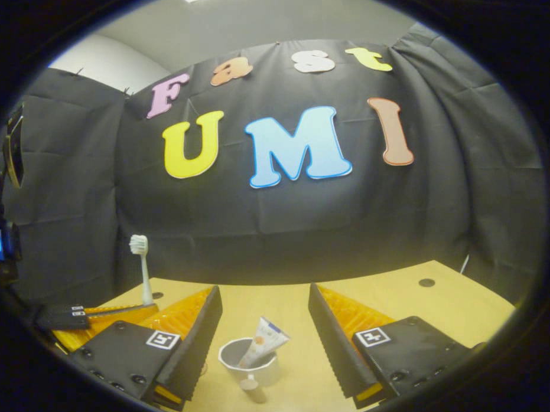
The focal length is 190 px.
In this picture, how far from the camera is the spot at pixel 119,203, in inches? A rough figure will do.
It's roughly 31 inches from the lens.

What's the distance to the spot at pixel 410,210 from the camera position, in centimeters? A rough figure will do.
It's 55 centimeters away.

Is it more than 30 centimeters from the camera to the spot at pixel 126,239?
yes

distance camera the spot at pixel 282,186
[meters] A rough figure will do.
Approximately 0.63 meters.

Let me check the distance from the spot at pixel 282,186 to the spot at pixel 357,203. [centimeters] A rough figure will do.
~25 centimeters

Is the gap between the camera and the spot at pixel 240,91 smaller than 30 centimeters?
no

